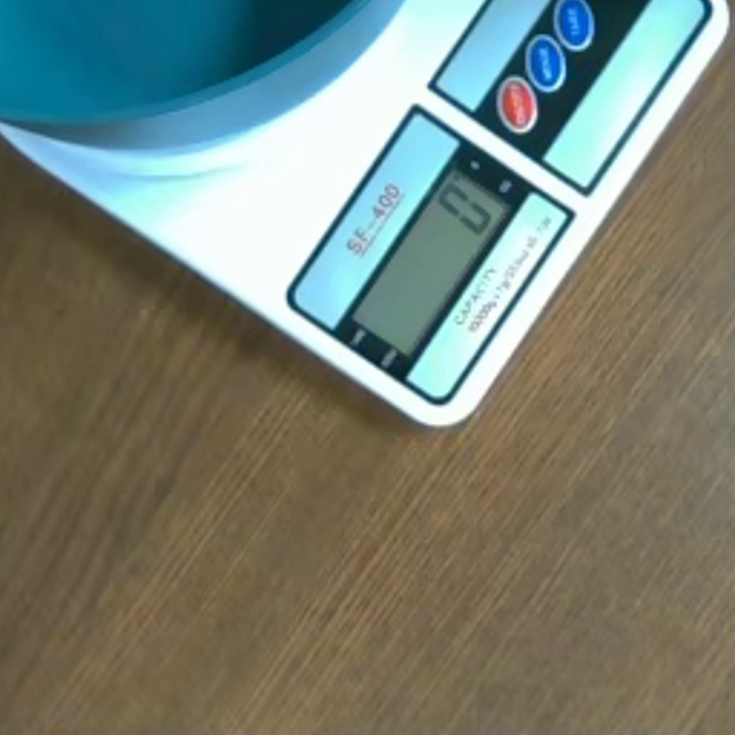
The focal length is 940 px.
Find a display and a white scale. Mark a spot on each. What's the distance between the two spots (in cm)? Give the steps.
Display: at (452, 231), depth ~ 26.6 cm
White scale: at (389, 216), depth ~ 26.6 cm
Difference across the image ~ 1.8 cm
Depth difference = 26.6 - 26.6 = 0.0 cm
Straight-line distance = sqrt(difference across the image**2 + depth difference**2) = sqrt(1.8**2 + 0.0**2) = 1.8 cm
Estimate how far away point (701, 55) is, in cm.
26.9
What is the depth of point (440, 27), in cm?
26.6
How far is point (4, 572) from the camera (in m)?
0.29
